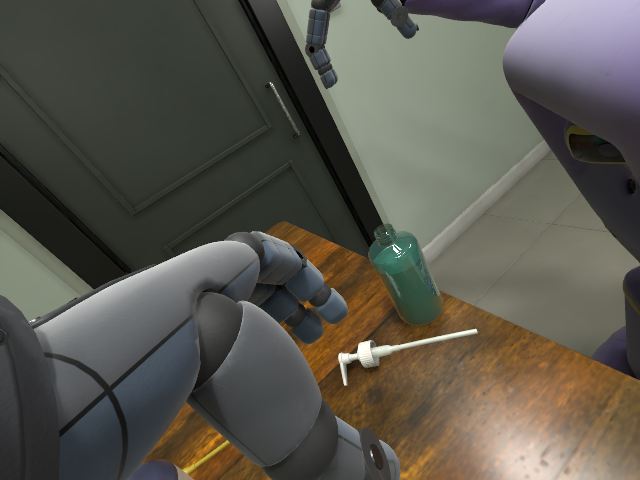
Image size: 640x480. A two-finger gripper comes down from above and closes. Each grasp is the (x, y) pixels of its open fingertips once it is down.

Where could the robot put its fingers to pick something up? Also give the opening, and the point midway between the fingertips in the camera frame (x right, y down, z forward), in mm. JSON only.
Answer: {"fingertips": [[377, 376], [381, 343]], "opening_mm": 48, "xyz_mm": [76, 153, 372]}

